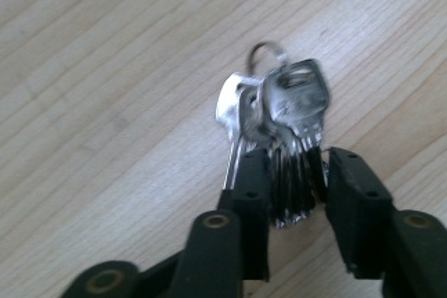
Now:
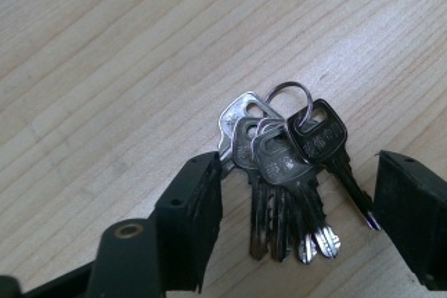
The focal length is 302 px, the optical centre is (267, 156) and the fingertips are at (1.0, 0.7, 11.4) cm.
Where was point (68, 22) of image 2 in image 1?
out of view
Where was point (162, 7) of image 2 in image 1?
out of view
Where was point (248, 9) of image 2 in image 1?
out of view
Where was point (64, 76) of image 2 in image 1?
[59, 32]
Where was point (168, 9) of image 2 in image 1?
out of view
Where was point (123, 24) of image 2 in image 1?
out of view
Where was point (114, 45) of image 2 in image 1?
out of view
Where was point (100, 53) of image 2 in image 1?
[97, 8]
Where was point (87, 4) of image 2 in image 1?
out of view
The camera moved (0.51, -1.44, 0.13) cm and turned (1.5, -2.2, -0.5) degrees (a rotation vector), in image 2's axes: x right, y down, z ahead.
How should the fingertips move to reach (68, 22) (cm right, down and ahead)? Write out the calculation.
Match in image 1: out of view, so can't triangulate
Depth: about 12.1 cm
Right of the camera = (x - centre x) * depth / focal length = (68 - 267) * 12.1 / 302 = -8.0 cm
Down from the camera = (y - centre y) * depth / focal length = (22 - 156) * 12.1 / 302 = -5.4 cm
Offset = (right, down, depth) - fingertips = (-8.0, -5.4, 12.1) - (1.0, 0.7, 11.4) = (-9.0, -6.1, 0.7) cm
Between the fingers? no
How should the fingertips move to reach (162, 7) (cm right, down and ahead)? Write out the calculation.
Match in image 1: out of view, so can't triangulate
Depth: about 12.0 cm
Right of the camera = (x - centre x) * depth / focal length = (162 - 267) * 12.0 / 302 = -4.2 cm
Down from the camera = (y - centre y) * depth / focal length = (7 - 156) * 12.0 / 302 = -5.9 cm
Offset = (right, down, depth) - fingertips = (-4.2, -5.9, 12.0) - (1.0, 0.7, 11.4) = (-5.2, -6.6, 0.6) cm
Between the fingers? no
